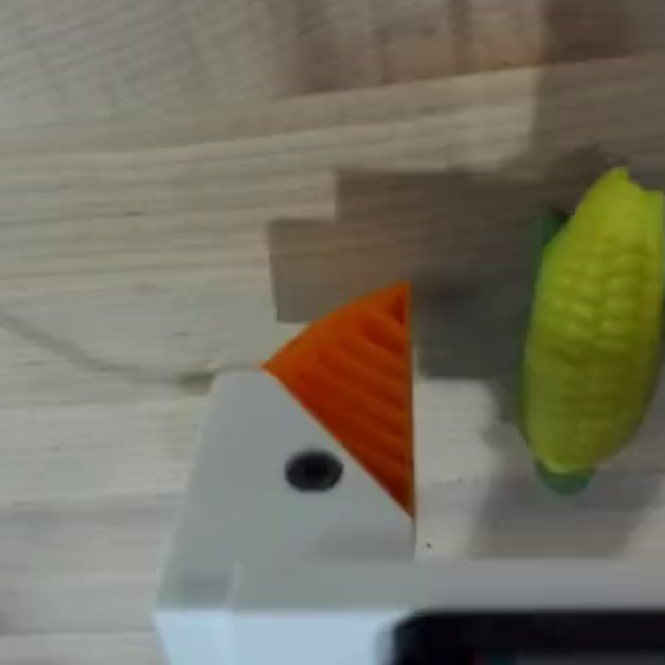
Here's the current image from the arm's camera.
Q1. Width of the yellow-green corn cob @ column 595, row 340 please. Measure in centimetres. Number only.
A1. 3.0

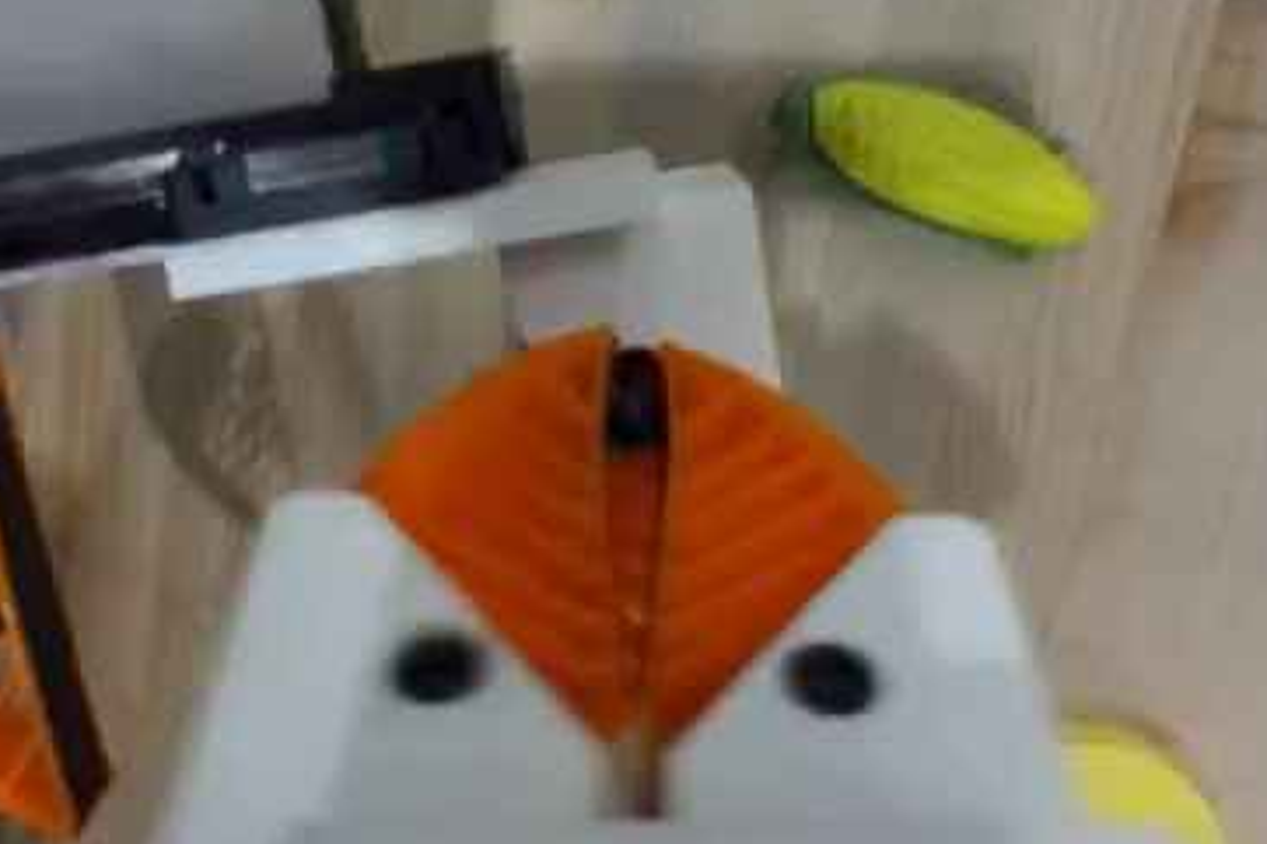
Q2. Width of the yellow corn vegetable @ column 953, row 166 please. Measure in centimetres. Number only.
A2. 3.3

